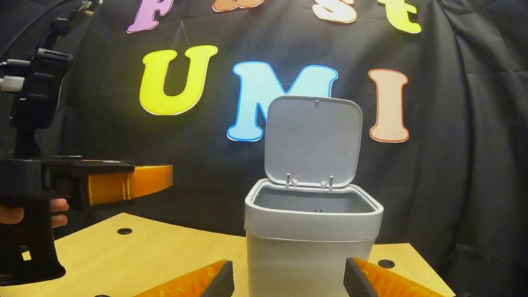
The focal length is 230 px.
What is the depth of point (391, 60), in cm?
69.4
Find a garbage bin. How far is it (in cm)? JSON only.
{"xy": [313, 215], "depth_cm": 27.2}
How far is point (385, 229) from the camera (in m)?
0.764
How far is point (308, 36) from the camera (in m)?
0.675
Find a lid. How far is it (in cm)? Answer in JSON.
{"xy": [313, 137], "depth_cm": 44.7}
